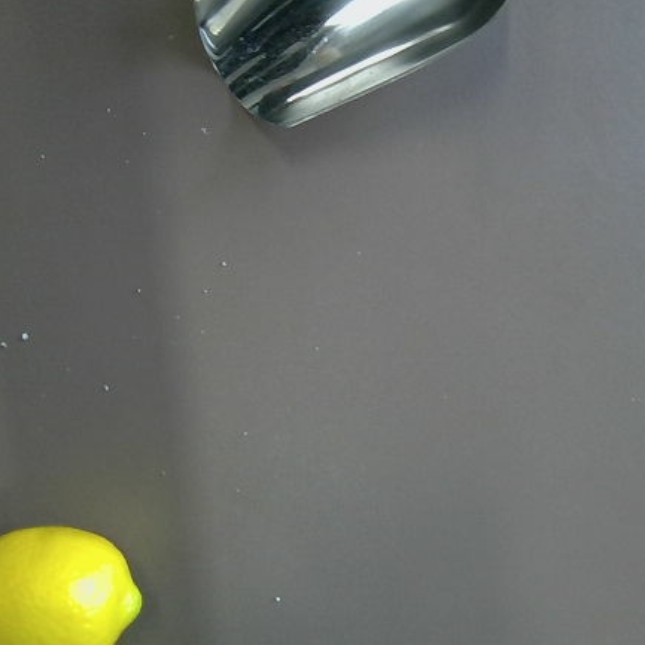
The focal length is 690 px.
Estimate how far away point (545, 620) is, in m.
0.377
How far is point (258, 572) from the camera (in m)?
0.363
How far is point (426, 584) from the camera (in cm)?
36.9
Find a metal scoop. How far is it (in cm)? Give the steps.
Pixel: (315, 18)
Edge pixels: (198, 28), (475, 28)
Apparent size = 475 - 198 = 277 px
Actual size ≈ 11.9 cm
Distance = focal length * actual size / apparent size = 690 * 11.9 / 277 = 29.6 cm
